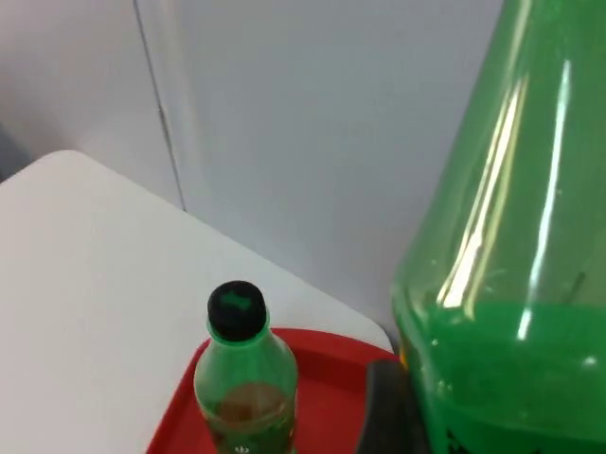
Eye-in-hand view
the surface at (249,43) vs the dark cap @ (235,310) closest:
the dark cap @ (235,310)
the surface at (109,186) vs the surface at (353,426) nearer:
the surface at (353,426)
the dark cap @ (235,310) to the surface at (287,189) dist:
24 centimetres
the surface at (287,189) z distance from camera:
51 centimetres
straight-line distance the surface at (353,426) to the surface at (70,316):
31 centimetres
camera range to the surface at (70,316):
59 centimetres
